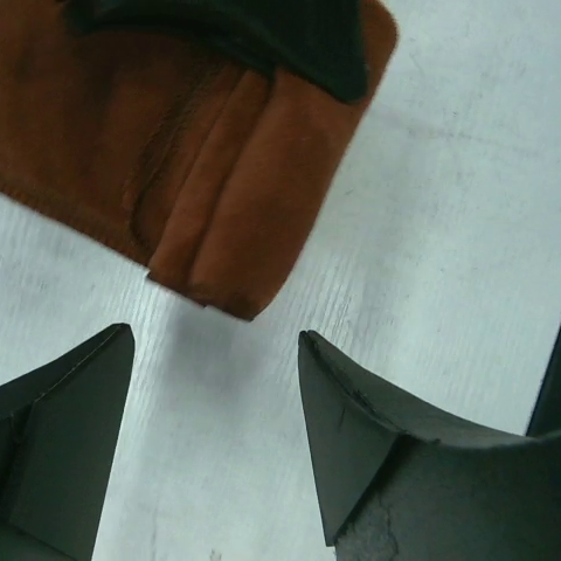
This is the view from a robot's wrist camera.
Q: Q: lateral offset of the brown towel seen at (193,164) from the end effector's fingertips.
A: 0.5 in left
Q: After going 9 in forward, am I still short of the brown towel seen at (193,164)?
A: no
